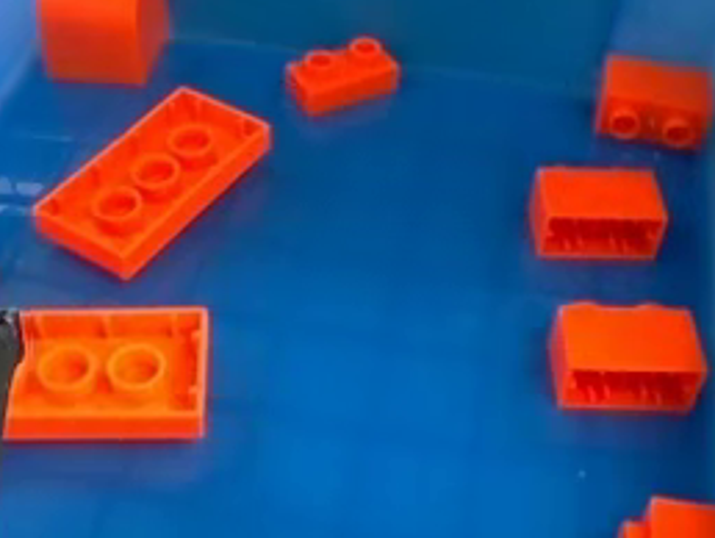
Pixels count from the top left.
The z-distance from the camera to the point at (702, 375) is 23.8 cm.
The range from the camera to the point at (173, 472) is 22.9 cm.
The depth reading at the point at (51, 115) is 30.8 cm.
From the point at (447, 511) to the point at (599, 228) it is 8.8 cm.
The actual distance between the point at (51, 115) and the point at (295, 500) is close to 14.5 cm.
